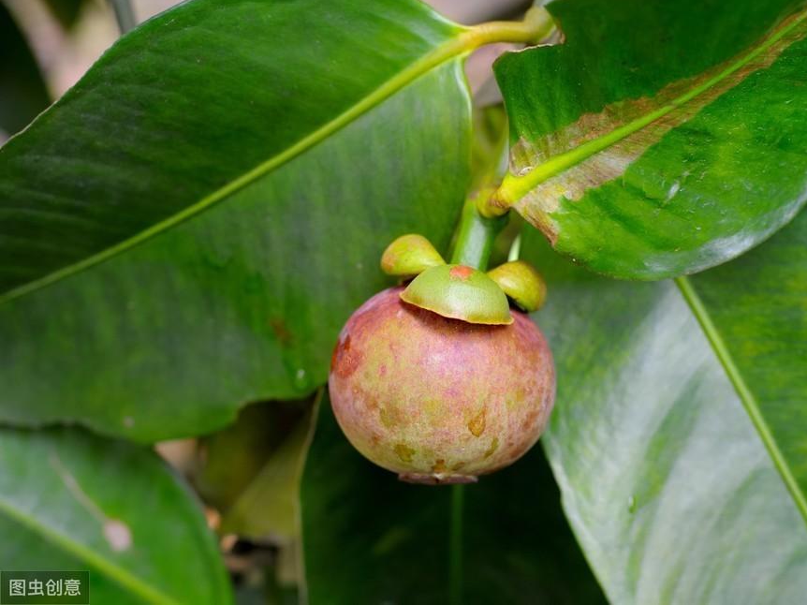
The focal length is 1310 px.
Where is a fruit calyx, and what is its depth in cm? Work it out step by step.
Pixel: (461, 284)
Opposite edges: (380, 263), (541, 305)
Apparent span = sqrt((541 - 380)**2 + (305 - 263)**2) = 166 px
True span ~ 3.9 cm
Distance = focal length * true span / apparent span = 1310 * 3.9 / 166 = 30.8 cm
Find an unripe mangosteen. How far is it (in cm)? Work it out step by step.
Pixel: (439, 391)
Opposite edges: (331, 372), (550, 407)
Apparent span = sqrt((550 - 331)**2 + (407 - 372)**2) = 222 px
True span ~ 5.1 cm
Distance = focal length * true span / apparent span = 1310 * 5.1 / 222 = 30.1 cm
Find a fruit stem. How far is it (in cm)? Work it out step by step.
Pixel: (475, 234)
Opposite edges: (470, 266), (483, 190)
Apparent span = sqrt((483 - 470)**2 + (266 - 190)**2) = 77 px
True span ~ 1.9 cm
Distance = focal length * true span / apparent span = 1310 * 1.9 / 77 = 32.3 cm
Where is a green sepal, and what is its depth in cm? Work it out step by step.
Pixel: (460, 295)
Opposite edges: (410, 283), (507, 306)
Apparent span = sqrt((507 - 410)**2 + (306 - 283)**2) = 100 px
True span ~ 2.3 cm
Distance = focal length * true span / apparent span = 1310 * 2.3 / 100 = 30.1 cm
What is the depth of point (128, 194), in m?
0.357
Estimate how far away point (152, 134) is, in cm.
34.5
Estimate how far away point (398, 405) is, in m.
0.297
